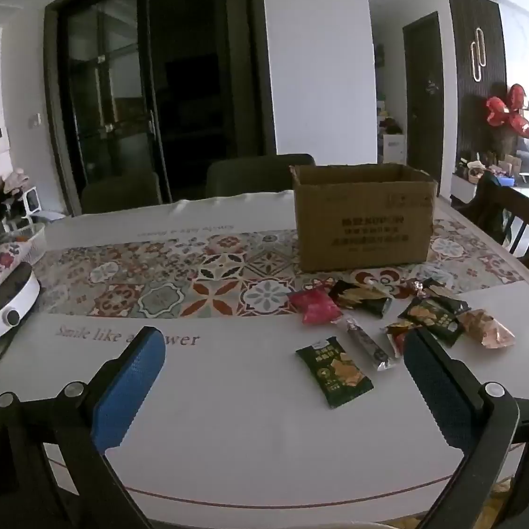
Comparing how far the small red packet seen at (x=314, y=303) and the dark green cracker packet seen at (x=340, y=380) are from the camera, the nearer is the dark green cracker packet.
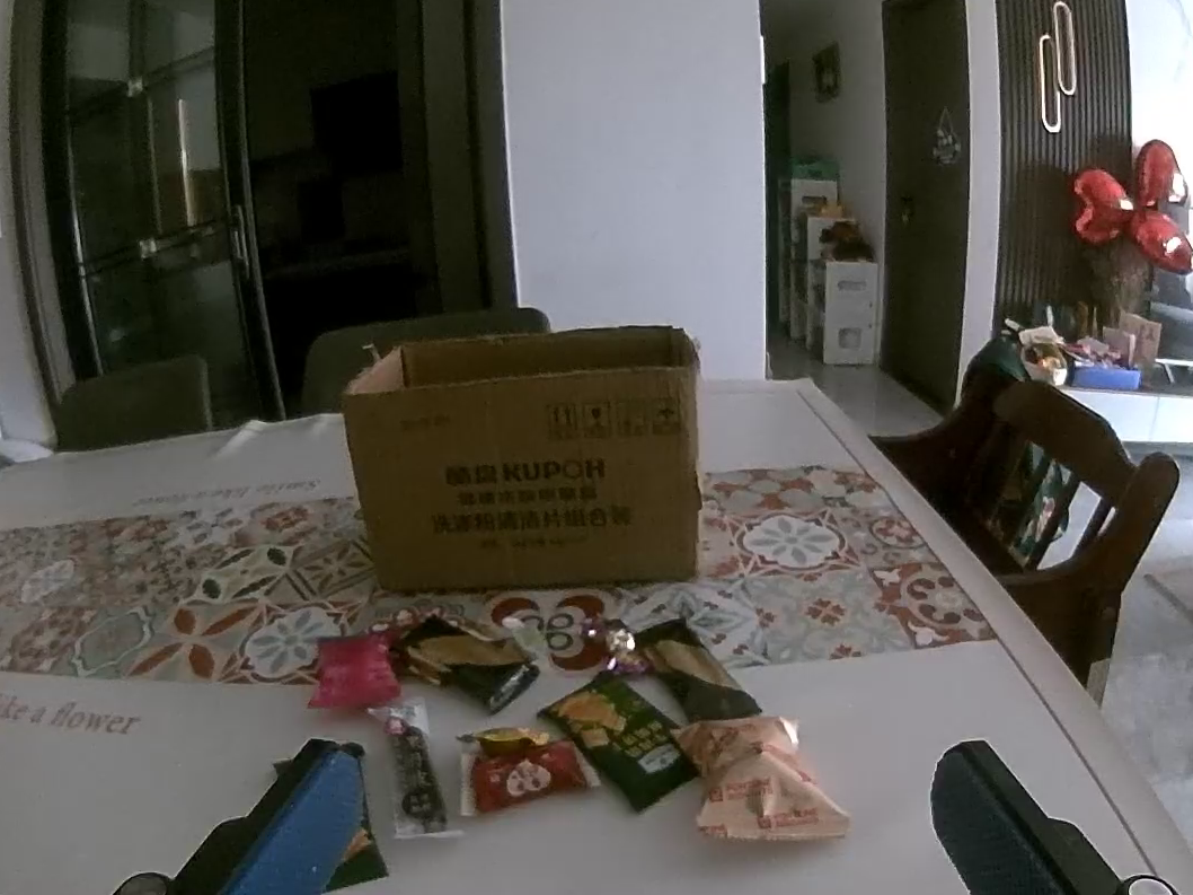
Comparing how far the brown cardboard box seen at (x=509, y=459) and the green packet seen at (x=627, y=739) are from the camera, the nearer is the green packet.
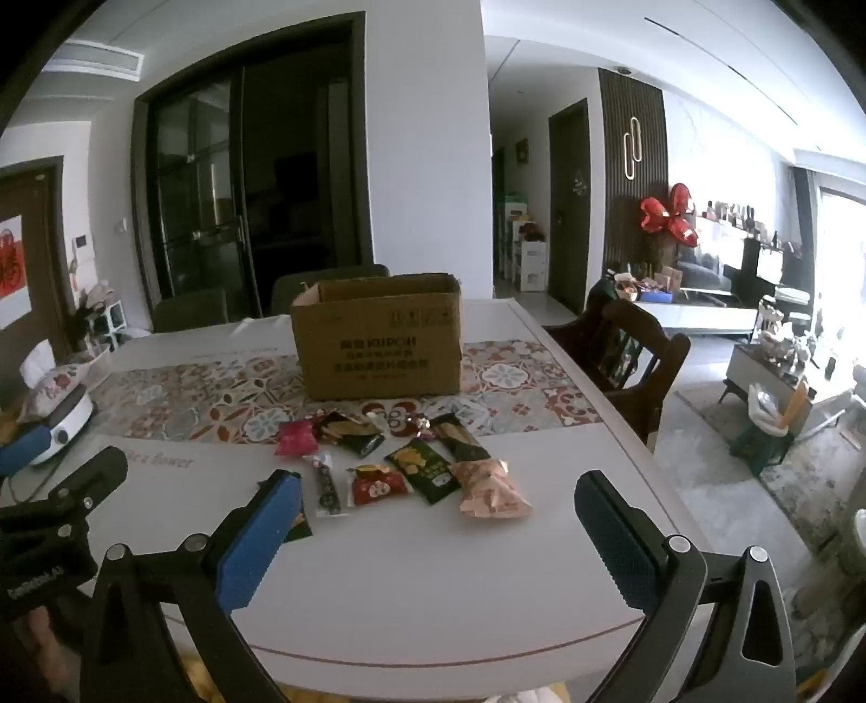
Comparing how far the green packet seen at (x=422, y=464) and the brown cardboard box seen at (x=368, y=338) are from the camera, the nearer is the green packet.
